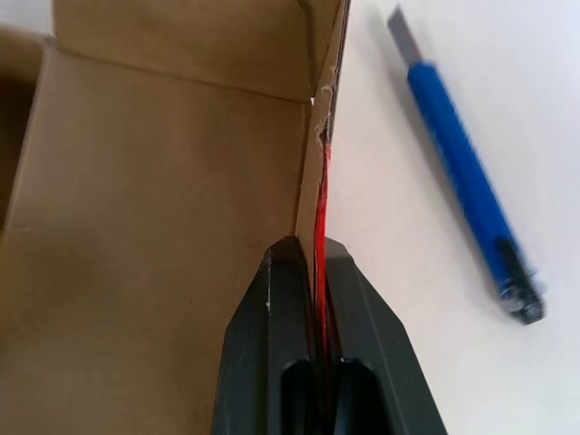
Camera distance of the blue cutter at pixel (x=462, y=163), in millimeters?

approximately 146 mm

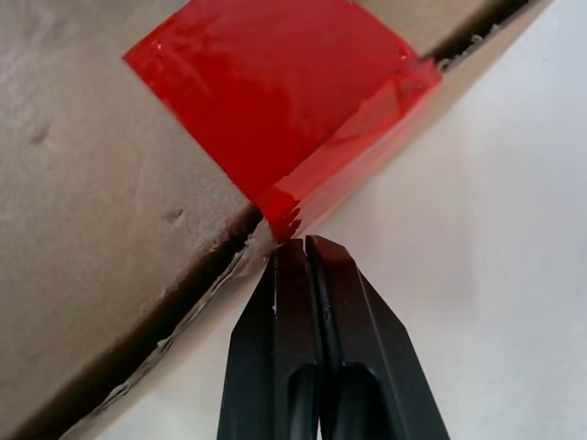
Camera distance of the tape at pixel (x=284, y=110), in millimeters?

approximately 74 mm

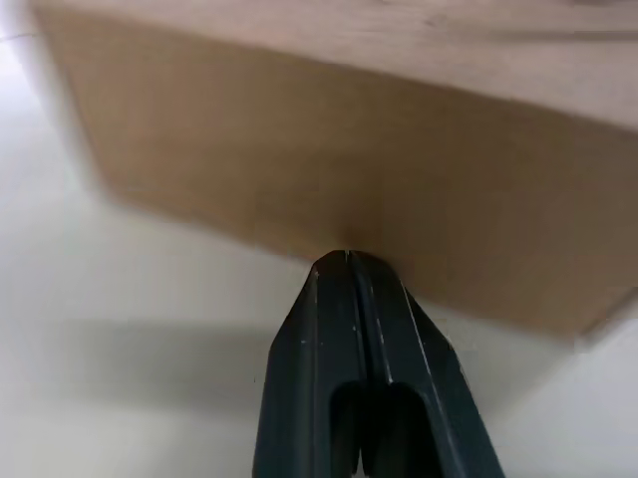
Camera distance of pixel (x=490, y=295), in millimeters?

approximately 91 mm

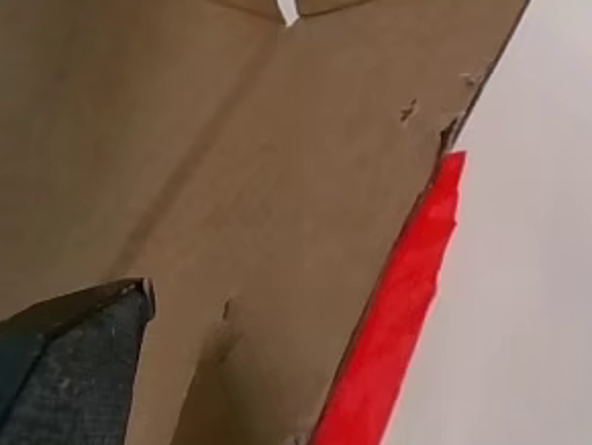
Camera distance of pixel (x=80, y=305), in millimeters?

approximately 92 mm

